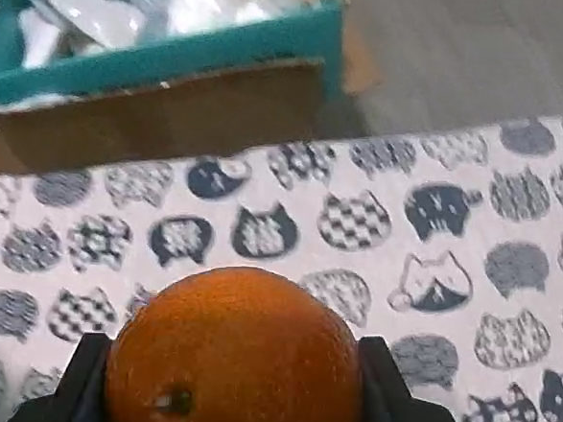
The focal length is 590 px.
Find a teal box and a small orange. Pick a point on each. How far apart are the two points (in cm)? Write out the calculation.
Teal box: pixel (313, 32), depth ≈ 52.6 cm
Small orange: pixel (233, 390), depth ≈ 9.0 cm
Gap across the image ≈ 20.2 cm
Depth gap = 52.6 − 9.0 = 43.6 cm
Total distance = √(gap across the image² + depth gap²) = √(20.2² + 43.6²) = 48.1 cm
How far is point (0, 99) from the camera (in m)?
0.530
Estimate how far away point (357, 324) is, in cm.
32.0
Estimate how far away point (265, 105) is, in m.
0.587
